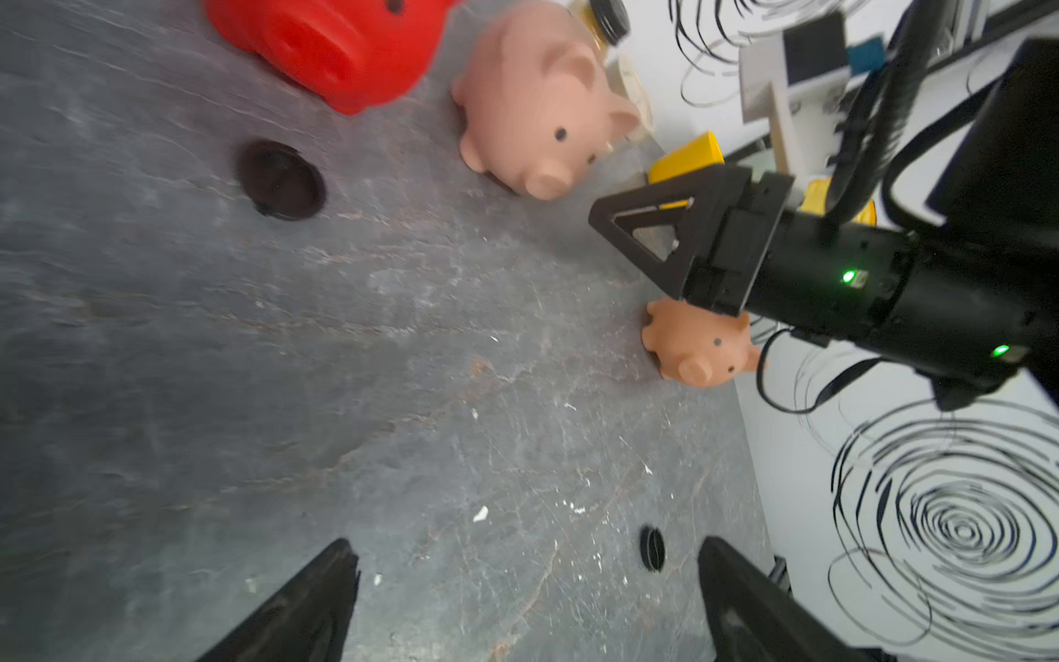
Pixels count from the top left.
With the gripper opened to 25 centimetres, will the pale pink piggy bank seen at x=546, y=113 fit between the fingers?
yes
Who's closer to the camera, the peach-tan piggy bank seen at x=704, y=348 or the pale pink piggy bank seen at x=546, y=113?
the pale pink piggy bank
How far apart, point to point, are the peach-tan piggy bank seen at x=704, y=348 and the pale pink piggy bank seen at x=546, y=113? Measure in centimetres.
around 27.1 centimetres
